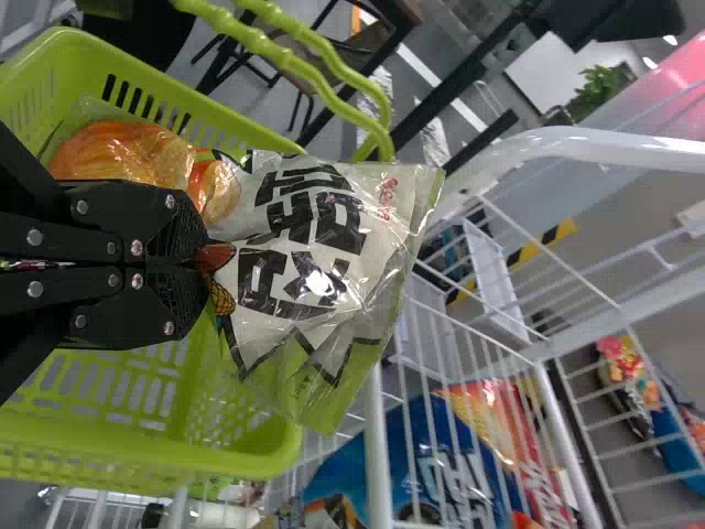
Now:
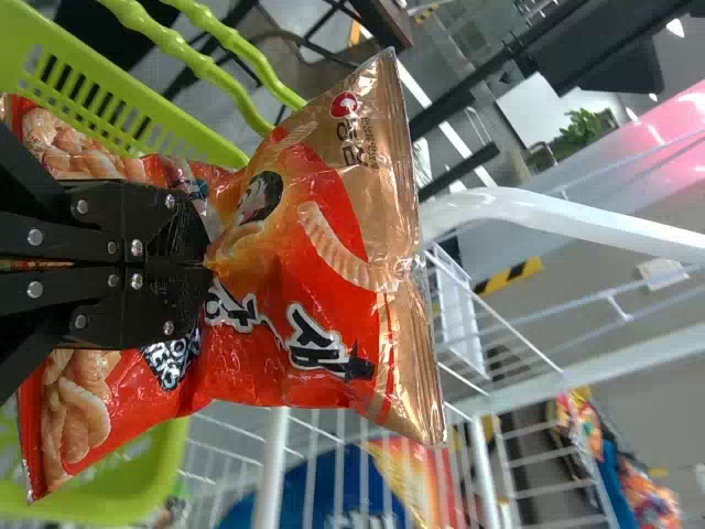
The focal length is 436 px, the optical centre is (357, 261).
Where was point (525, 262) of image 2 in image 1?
[557, 227]
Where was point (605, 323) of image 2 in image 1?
[649, 275]
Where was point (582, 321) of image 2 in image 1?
[623, 277]
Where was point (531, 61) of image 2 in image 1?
[541, 21]
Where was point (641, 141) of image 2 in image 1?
[663, 88]
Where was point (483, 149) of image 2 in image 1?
[498, 120]
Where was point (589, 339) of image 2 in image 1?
[633, 295]
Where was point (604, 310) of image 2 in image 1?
[646, 261]
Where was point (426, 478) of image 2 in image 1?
[504, 421]
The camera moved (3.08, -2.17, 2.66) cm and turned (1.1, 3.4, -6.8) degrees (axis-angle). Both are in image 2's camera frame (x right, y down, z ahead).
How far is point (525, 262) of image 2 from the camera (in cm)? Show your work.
Match in image 1: (557, 227)
Lens distortion: small
Corrected for the turn = (557, 227) rotated by (-1.1, -3.4, 6.8) degrees = (528, 258)
Shift in y = 258 - 262 = -4 px, too small to triangulate
Estimated depth ≈ 194.5 cm
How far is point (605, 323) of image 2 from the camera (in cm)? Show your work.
Match in image 1: (649, 275)
Lens distortion: small
Corrected for the turn = (649, 275) rotated by (-1.1, -3.4, 6.8) degrees = (609, 314)
Shift in y = 314 - 323 = -9 px, too small to triangulate
Estimated depth ≈ 150.7 cm
